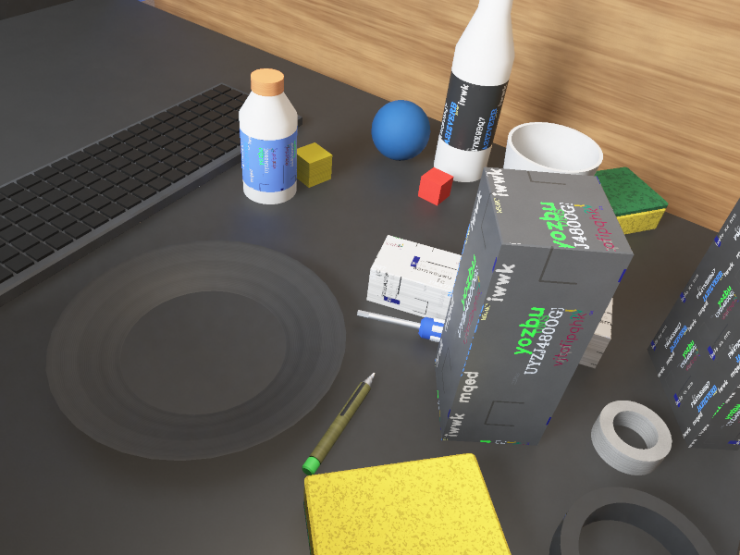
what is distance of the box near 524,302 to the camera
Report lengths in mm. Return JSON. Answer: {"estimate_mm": 344}
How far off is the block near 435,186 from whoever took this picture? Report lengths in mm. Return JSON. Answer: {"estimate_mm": 639}
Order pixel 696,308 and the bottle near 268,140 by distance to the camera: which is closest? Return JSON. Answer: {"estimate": "pixel 696,308"}
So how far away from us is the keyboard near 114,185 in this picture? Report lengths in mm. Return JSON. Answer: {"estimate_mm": 603}
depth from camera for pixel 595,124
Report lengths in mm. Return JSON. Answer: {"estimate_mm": 775}
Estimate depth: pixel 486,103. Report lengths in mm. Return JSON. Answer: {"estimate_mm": 624}
